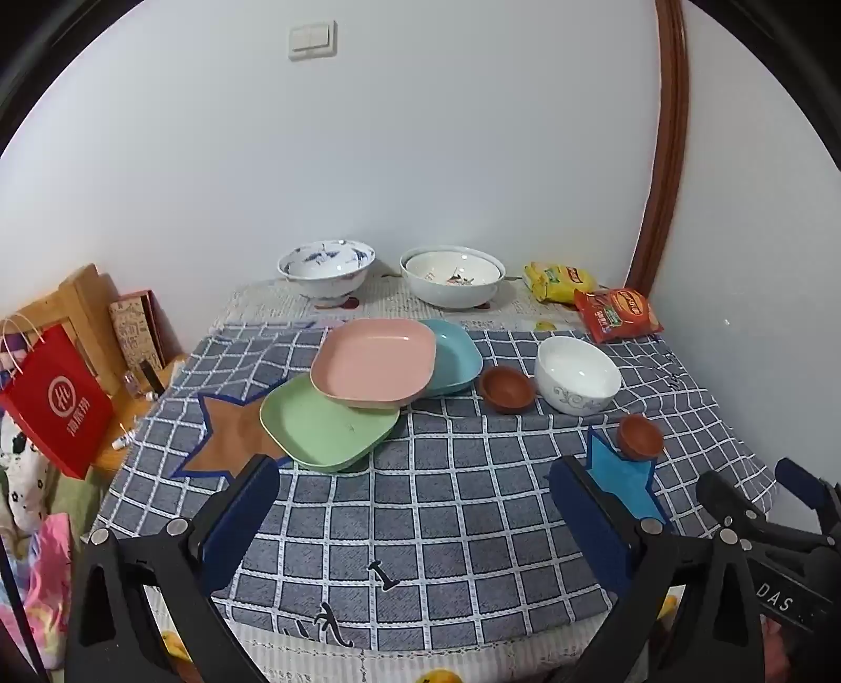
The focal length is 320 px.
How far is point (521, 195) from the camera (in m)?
0.597
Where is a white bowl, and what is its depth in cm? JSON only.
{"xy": [576, 375], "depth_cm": 41.9}
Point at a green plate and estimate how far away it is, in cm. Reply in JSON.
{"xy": [325, 435], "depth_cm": 35.2}
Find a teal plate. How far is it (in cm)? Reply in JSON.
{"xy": [457, 354], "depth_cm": 47.0}
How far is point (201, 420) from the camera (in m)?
0.331
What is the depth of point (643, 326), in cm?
51.3
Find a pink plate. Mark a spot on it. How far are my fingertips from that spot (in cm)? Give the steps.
Where the fingertips would meet: pixel (414, 450), depth ≈ 13.1 cm
Pink plate: pixel (369, 361), depth ≈ 41.1 cm
Ahead = object depth - fingertip depth = 41.1 - 13.1 = 28.0 cm
Right of the fingertips ≈ -5.8 cm
Down from the fingertips ≈ -4.0 cm
Straight-line distance = sqrt(ahead^2 + right^2 + down^2) = sqrt(28.0^2 + (-5.8)^2 + (-4.0)^2) = 28.9 cm
